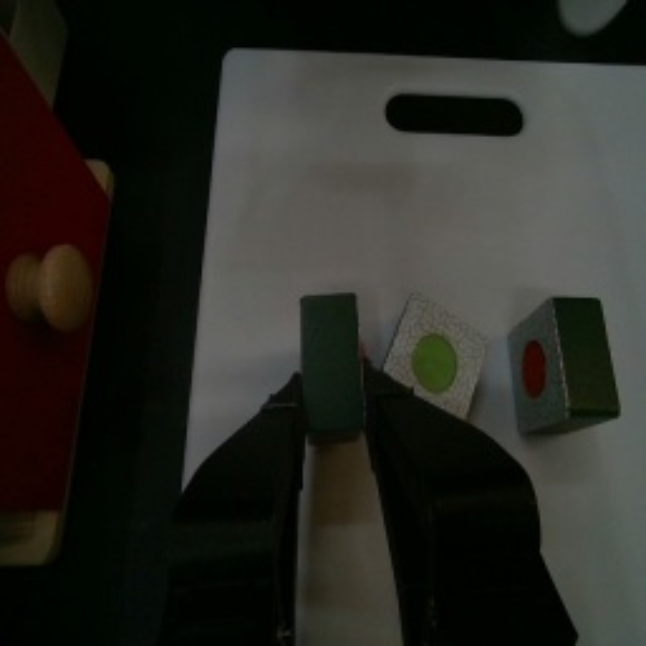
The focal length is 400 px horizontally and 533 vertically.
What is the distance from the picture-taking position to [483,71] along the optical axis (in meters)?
0.219

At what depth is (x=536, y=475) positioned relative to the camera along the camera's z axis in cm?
16.8

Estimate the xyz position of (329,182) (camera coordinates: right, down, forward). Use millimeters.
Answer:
(3, -54, 200)

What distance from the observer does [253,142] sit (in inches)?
8.10

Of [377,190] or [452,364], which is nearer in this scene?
[452,364]

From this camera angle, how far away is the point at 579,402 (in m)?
0.140

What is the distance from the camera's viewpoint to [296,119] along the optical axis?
0.209m

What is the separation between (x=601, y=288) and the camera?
0.189 meters

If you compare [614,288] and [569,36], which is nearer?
[614,288]

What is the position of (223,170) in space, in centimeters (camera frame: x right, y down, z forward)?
(-5.2, -6.0, 20.2)

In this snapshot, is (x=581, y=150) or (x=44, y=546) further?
(x=581, y=150)

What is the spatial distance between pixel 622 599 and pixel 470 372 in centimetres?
9.2

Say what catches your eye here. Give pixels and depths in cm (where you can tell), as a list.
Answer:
- red box [36,152]
- white cutting board [304,177]: 20.1 cm
- wooden knob [36,283]: 13.1 cm

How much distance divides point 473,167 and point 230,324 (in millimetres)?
136

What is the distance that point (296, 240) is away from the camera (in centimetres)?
19.3

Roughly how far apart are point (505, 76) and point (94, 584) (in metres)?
0.275

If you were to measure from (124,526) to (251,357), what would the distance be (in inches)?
3.00

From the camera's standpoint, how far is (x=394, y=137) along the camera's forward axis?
207 millimetres
